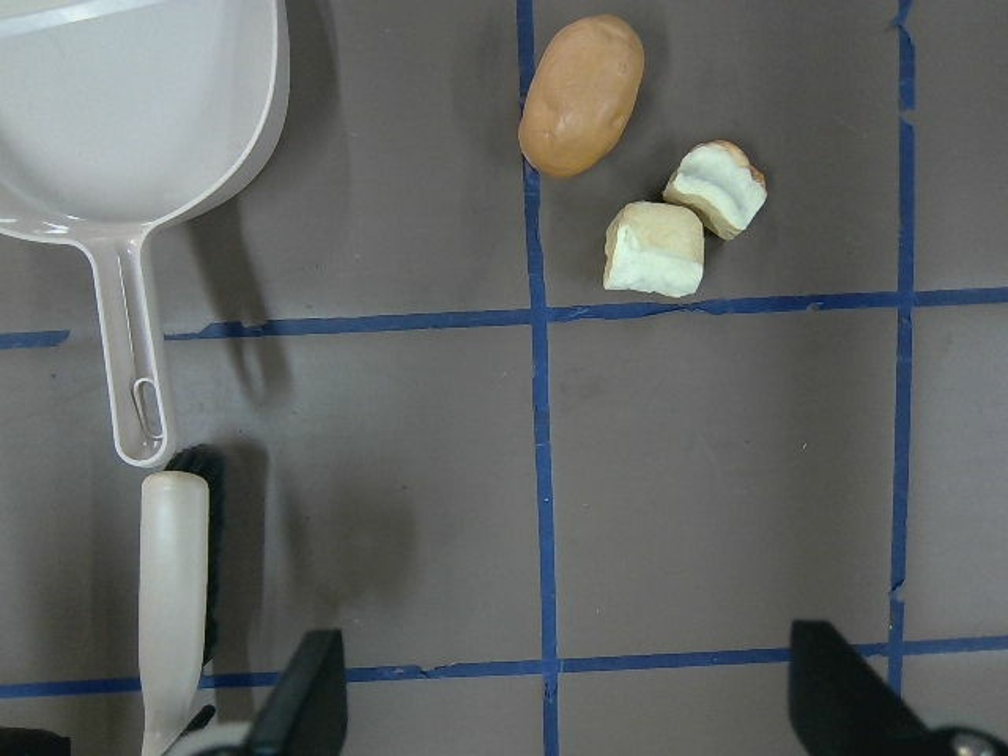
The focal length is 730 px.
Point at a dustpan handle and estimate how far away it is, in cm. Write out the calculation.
Location: (128, 306)
Opposite edges: (116, 240), (150, 466)
Size in the image = sqrt((150 - 116)^2 + (466 - 240)^2) = 229 px
Real size ≈ 12.6 cm
Distance = focal length * real size / size in the image = 730 * 12.6 / 229 = 40.2 cm
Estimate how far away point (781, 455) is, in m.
0.481
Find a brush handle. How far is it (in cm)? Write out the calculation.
Location: (177, 496)
Opposite edges: (138, 613), (203, 615)
Size in the image = sqrt((203 - 138)^2 + (615 - 613)^2) = 65 px
Real size ≈ 3.7 cm
Distance = focal length * real size / size in the image = 730 * 3.7 / 65 = 41.6 cm
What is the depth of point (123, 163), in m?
0.455
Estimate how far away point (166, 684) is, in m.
0.437
